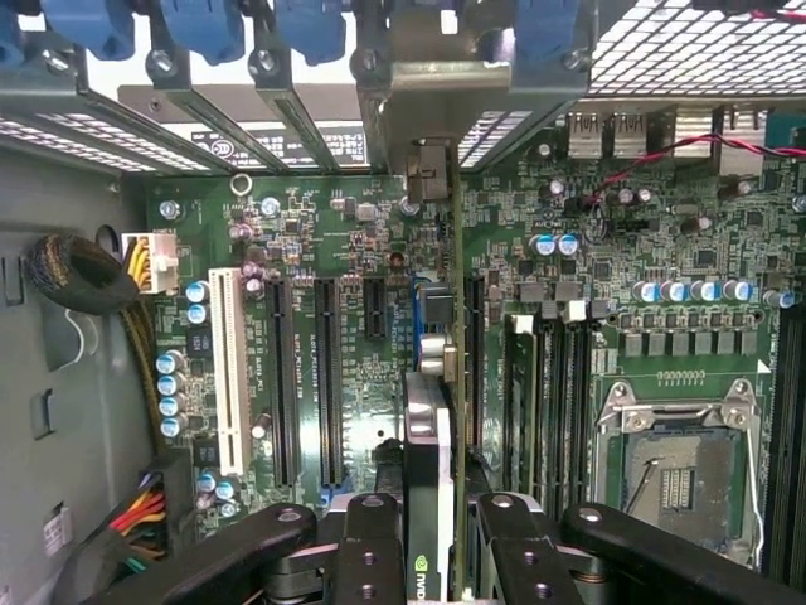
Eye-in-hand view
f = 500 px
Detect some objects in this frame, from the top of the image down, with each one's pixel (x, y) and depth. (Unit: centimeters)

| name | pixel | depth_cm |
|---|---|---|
| white power connector | [163, 260] | 19.0 |
| multicolored wire bundle | [136, 261] | 18.0 |
| black cable bundle | [74, 272] | 14.9 |
| green motherboard | [622, 356] | 21.8 |
| red wire | [155, 503] | 19.2 |
| multicolored wire bundle | [149, 507] | 18.9 |
| black cable bundle | [95, 565] | 16.0 |

